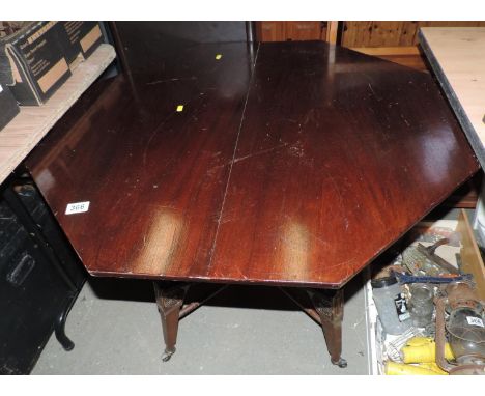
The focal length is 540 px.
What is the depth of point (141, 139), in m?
1.706
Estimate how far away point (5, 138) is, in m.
1.660
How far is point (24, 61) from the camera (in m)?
1.669
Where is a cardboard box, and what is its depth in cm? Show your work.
Position in the image: (80, 38)
Edges: (65, 57), (96, 22)
Size in the image = sqrt((96 - 65)**2 + (57 - 22)**2) = 47 px
Real size ~ 17.1 cm
Distance from the camera = focal length * real size / size in the image = 540 * 17.1 / 47 = 196.5 cm
